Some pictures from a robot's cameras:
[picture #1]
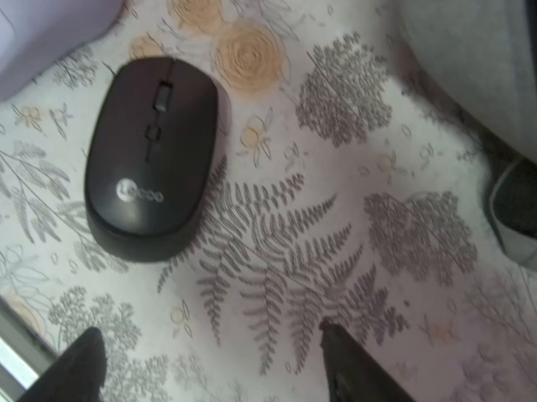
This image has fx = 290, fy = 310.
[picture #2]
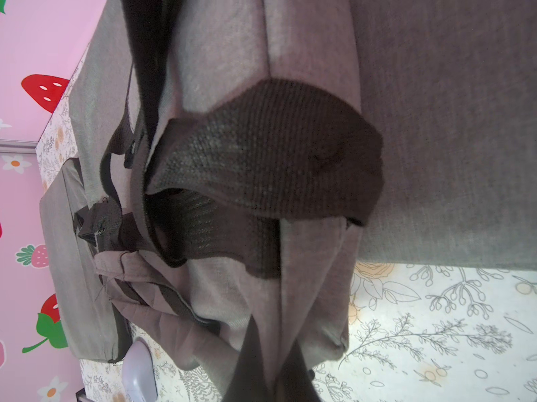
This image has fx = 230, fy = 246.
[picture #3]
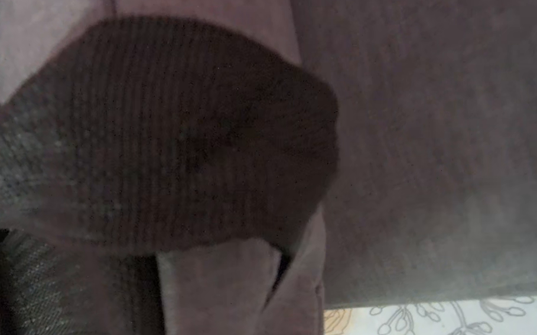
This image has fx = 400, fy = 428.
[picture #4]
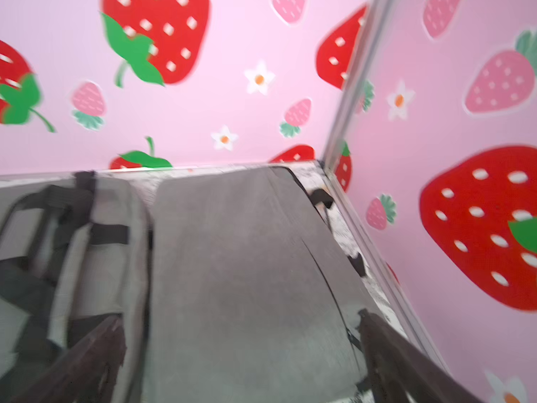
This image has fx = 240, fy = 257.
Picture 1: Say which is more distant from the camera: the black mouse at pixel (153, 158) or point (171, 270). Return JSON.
{"value": "point (171, 270)"}
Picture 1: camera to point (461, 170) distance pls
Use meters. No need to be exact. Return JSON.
{"value_m": 0.20}
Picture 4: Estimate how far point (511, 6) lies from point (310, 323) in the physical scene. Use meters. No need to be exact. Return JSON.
{"value_m": 0.39}
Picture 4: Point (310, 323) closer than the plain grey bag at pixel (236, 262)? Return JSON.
{"value": true}
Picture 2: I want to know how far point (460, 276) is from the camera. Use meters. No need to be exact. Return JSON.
{"value_m": 0.16}
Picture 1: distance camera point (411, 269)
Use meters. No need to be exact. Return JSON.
{"value_m": 0.19}
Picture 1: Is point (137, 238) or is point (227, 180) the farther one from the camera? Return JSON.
{"value": "point (227, 180)"}
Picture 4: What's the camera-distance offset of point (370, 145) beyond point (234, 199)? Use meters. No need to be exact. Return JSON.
{"value_m": 0.08}
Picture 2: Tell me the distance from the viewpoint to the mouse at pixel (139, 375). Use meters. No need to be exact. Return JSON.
{"value_m": 0.40}
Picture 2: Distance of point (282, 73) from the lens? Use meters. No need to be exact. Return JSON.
{"value_m": 0.07}
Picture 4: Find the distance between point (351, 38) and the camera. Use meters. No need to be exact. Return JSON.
{"value_m": 0.48}
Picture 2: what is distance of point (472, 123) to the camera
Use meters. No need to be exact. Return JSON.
{"value_m": 0.10}
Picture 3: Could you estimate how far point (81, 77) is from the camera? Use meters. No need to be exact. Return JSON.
{"value_m": 0.06}
